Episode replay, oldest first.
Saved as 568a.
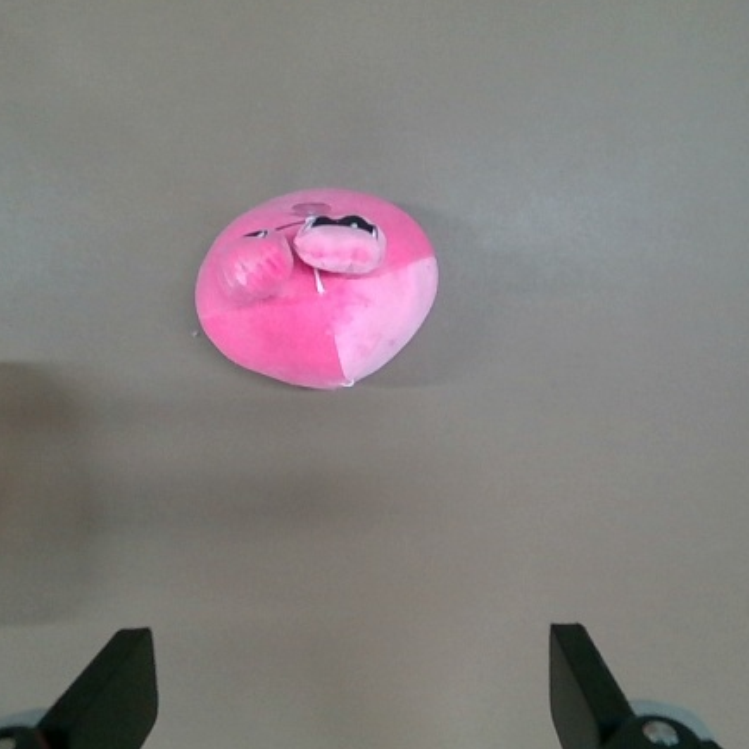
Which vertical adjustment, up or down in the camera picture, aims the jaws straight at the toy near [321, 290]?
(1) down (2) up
(2) up
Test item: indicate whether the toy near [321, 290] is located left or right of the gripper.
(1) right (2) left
(2) left
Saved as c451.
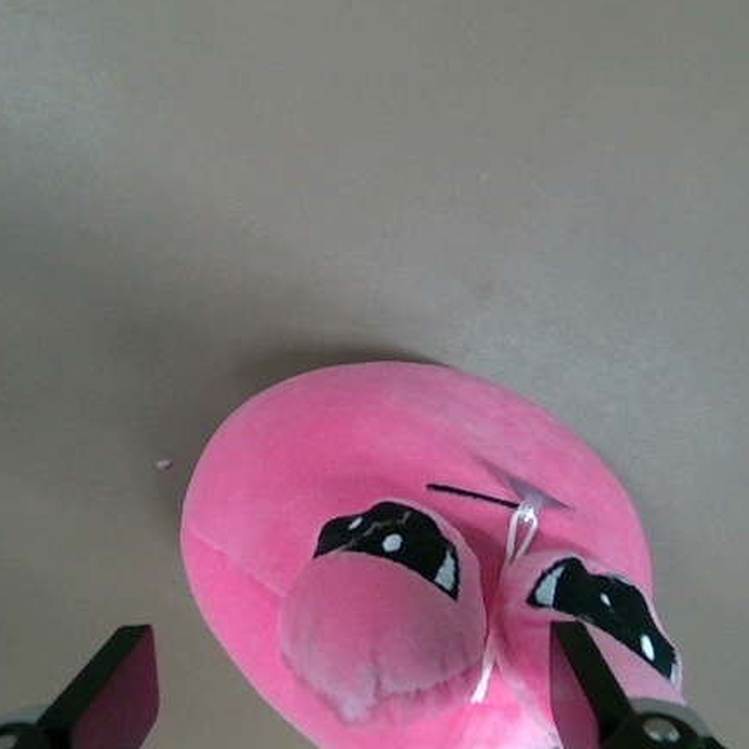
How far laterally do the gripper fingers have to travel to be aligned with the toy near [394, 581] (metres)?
right: 0.010 m
